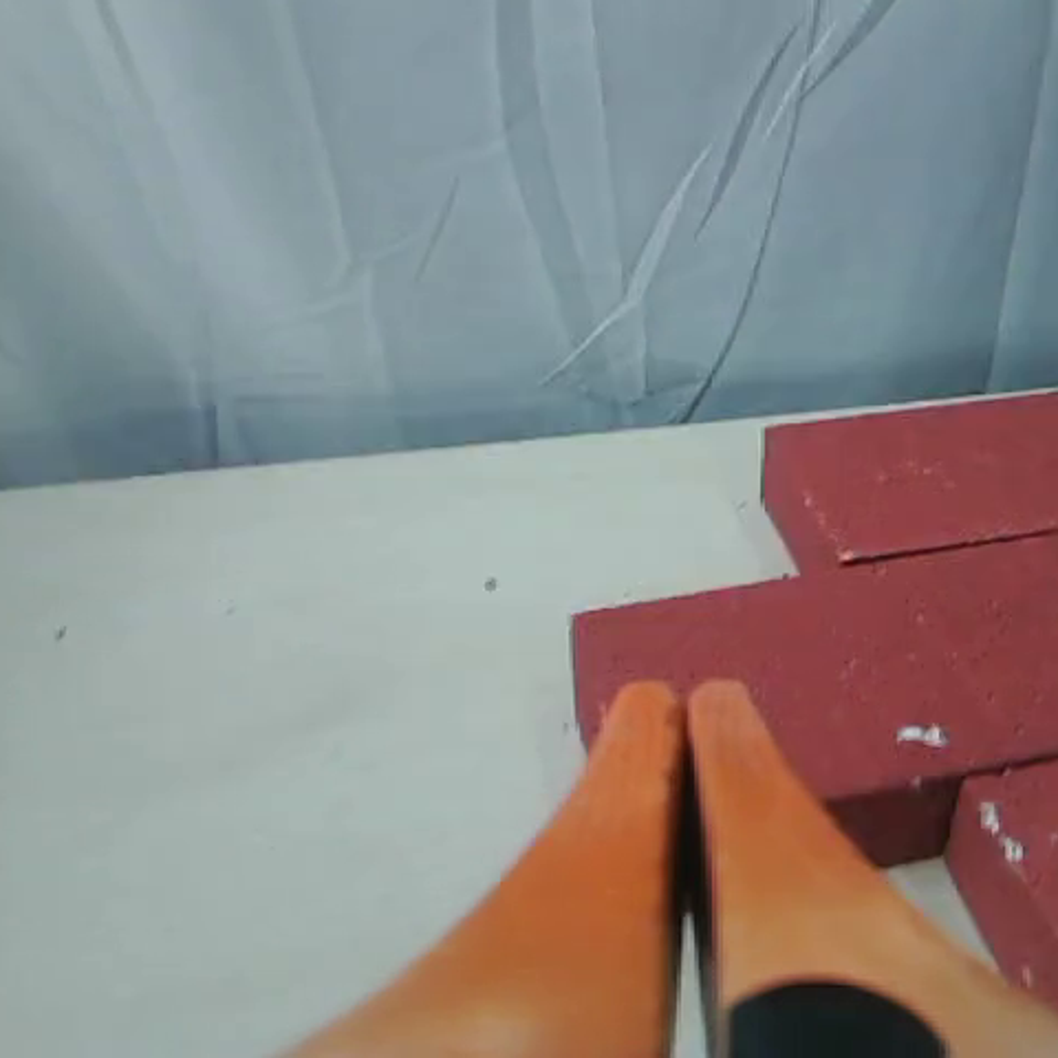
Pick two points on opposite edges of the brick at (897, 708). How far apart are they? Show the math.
Physical size ≈ 12.6 cm
Edge pixels: (873, 565), (922, 856)
Size in the image = sqrt((922 - 873)^2 + (856 - 565)^2) = 295 px
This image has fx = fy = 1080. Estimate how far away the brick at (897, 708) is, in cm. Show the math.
Depth = focal length * physical size / size in the image = 1080 * 12.6 / 295 = 46.1 cm
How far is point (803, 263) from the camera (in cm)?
66.3
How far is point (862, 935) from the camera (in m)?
0.070
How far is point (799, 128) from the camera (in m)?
0.614
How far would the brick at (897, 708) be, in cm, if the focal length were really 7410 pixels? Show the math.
Depth = focal length * physical size / size in the image = 7410 * 12.6 / 295 = 316.5 cm
